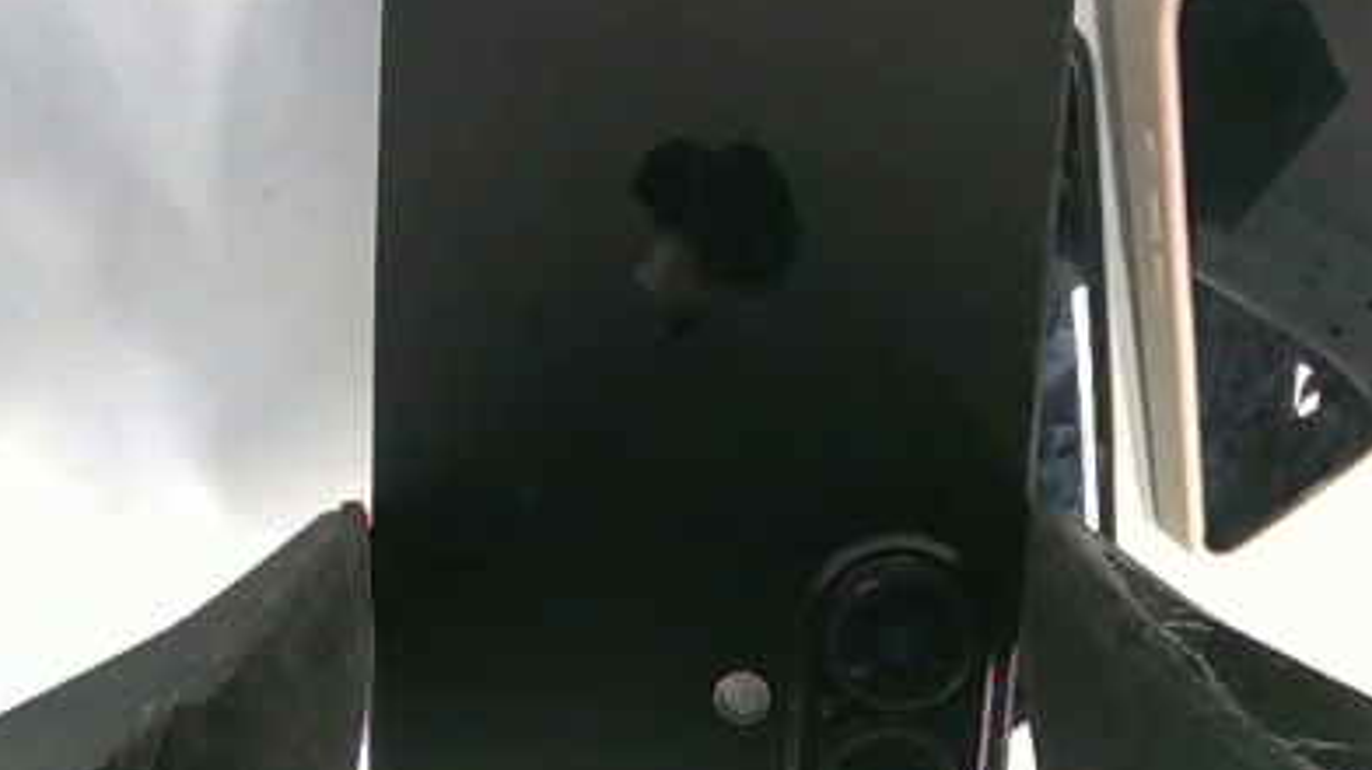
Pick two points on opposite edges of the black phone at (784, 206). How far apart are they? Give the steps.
Real size ≈ 6.7 cm
Edge pixels: (381, 194), (1052, 214)
Size in the image = √((1052 − 381)² + (214 − 194)²) = 671 px
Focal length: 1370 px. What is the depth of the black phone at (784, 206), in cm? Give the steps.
Depth = focal length × real size / size in the image = 1370 × 6.7 / 671 = 13.7 cm
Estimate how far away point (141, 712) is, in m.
0.092
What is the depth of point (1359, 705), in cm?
9.1
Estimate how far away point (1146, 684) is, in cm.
10.3
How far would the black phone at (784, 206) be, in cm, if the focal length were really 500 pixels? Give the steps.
Depth = focal length × real size / size in the image = 500 × 6.7 / 671 = 5.0 cm
